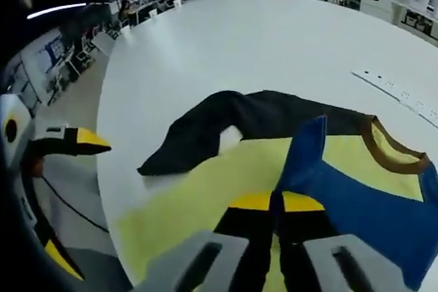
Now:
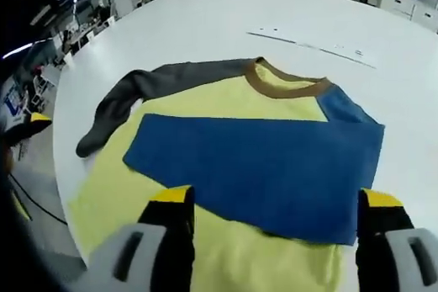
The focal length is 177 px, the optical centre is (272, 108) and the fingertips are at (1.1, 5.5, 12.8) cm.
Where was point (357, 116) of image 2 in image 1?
out of view
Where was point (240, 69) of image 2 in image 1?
[357, 126]
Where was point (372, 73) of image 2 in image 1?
out of view
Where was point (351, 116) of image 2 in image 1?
out of view
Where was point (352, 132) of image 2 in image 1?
[436, 214]
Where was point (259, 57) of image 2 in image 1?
[373, 116]
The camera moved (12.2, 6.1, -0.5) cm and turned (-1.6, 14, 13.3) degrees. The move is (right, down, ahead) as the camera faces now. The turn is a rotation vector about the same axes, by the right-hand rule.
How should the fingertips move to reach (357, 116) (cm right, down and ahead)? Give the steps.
In image 1: out of view, so can't triangulate
Estimated depth ≈ 21.3 cm
Right of the camera ≈ 11.2 cm
Down from the camera ≈ 1.1 cm
Offset = (right, down, depth) - fingertips = (11.2, 1.1, 21.3) - (1.1, 5.5, 12.8) = (10.1, -4.4, 8.5) cm
Is that point where the fingertips would close? no
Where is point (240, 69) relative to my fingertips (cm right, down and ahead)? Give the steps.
In image 1: (357, 126)
Lens distortion: too large to triangulate
Estimated depth ≈ 28.7 cm
Right of the camera ≈ -5.3 cm
Down from the camera ≈ -6.5 cm
Offset = (right, down, depth) - fingertips = (-5.3, -6.5, 28.7) - (1.1, 5.5, 12.8) = (-6.4, -12.0, 15.9) cm
Is that point where the fingertips would close? no
